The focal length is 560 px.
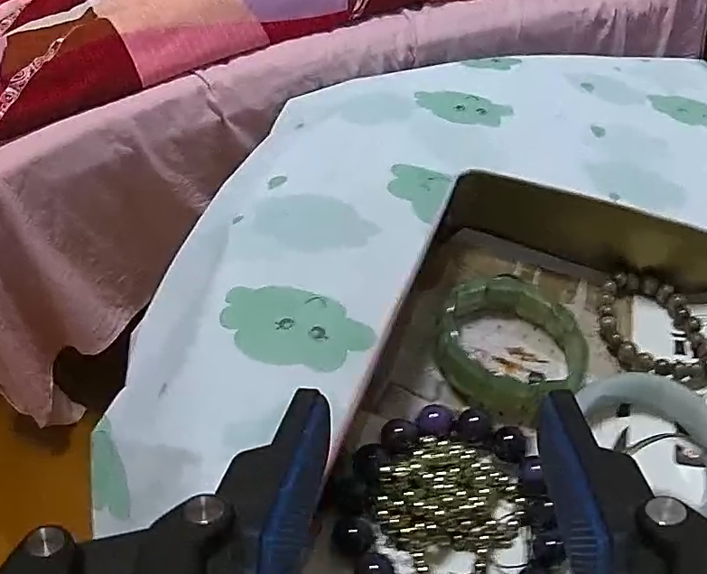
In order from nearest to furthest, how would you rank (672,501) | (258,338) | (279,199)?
(672,501)
(258,338)
(279,199)

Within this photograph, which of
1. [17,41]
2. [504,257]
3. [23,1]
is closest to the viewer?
[504,257]

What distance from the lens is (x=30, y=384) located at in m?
0.769

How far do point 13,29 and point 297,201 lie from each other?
0.887m

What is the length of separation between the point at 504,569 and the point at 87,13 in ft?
2.945

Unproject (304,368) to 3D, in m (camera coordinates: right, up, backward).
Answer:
(-0.019, -0.032, -0.218)

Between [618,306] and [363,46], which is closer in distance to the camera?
[618,306]

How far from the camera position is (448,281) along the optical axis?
0.834 ft

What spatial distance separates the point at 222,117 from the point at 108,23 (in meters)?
0.235

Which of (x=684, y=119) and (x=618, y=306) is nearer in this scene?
(x=618, y=306)

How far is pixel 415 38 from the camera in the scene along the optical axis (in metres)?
0.872

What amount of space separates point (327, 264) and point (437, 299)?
54mm

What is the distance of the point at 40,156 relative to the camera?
25.16 inches

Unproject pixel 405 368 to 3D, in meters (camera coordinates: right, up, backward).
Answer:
(0.020, -0.033, -0.219)

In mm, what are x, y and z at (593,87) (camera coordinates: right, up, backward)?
(187, 158, -389)

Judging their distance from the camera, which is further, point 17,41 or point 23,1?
point 23,1

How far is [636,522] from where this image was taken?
7.1cm

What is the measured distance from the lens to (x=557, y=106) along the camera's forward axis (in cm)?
36.9

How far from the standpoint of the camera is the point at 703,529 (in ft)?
0.212

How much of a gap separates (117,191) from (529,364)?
2.169 ft

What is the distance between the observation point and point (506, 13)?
0.955 meters

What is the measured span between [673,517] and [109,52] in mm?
811

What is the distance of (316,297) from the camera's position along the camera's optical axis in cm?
24.6
